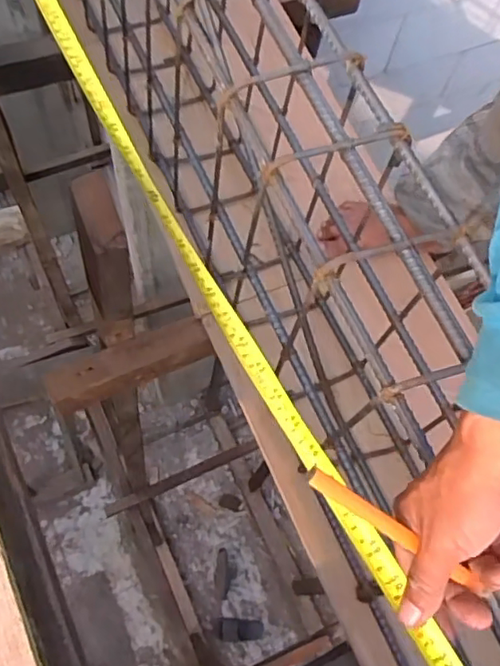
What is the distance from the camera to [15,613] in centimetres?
26.6

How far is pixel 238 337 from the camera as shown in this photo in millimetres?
462

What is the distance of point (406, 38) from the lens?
1814 mm

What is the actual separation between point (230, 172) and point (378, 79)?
1.262 metres

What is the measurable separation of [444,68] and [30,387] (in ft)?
5.693

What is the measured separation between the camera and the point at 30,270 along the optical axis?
2.082 meters

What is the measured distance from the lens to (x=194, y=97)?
991 millimetres

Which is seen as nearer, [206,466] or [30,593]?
[30,593]

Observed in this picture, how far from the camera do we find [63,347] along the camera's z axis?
194.4 cm

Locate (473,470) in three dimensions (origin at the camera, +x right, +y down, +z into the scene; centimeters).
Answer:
(12.4, 7.7, 32.4)

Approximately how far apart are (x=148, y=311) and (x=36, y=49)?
1.087 m

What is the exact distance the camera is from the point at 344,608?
695 millimetres

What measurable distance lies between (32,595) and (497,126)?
67.1 centimetres

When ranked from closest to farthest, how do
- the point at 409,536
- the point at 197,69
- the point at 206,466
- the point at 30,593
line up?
the point at 30,593, the point at 409,536, the point at 197,69, the point at 206,466

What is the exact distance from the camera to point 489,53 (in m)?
2.015

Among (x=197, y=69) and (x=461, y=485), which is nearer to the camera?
(x=461, y=485)

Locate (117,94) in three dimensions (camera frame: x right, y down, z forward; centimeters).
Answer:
(-21.9, -39.3, 97.7)

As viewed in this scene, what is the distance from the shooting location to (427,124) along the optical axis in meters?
2.212

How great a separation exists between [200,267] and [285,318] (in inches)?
14.83

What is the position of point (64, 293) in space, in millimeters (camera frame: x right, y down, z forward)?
(-590, -123, 1845)

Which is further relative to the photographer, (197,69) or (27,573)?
(197,69)

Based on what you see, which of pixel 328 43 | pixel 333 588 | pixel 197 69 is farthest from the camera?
pixel 197 69

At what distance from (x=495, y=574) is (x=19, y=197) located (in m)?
1.317
